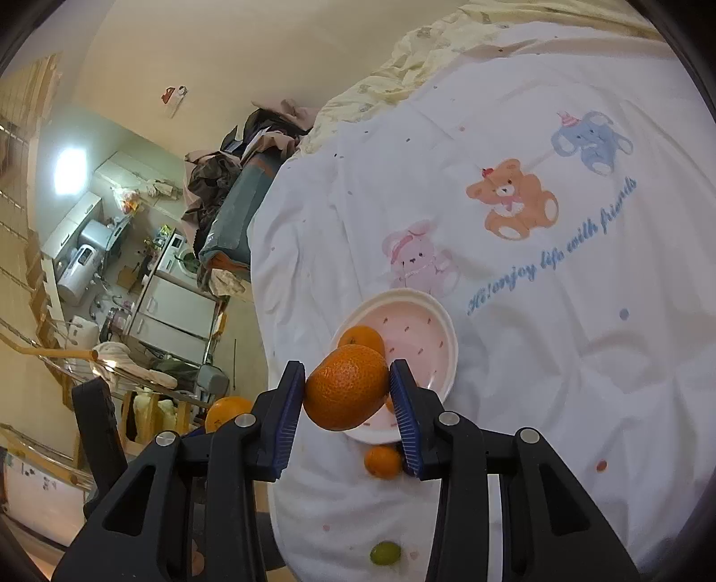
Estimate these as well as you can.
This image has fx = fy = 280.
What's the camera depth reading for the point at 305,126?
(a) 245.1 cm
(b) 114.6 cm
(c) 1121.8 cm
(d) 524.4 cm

b

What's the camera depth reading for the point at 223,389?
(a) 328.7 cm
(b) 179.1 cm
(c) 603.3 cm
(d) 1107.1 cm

b

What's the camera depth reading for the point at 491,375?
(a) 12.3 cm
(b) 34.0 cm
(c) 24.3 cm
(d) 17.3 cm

c

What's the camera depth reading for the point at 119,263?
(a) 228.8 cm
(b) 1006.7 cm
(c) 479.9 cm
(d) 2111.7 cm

a

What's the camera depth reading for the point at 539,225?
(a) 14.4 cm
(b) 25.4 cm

b

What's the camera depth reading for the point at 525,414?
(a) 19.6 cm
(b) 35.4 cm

a

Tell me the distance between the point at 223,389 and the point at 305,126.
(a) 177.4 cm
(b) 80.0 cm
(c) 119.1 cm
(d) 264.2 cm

a

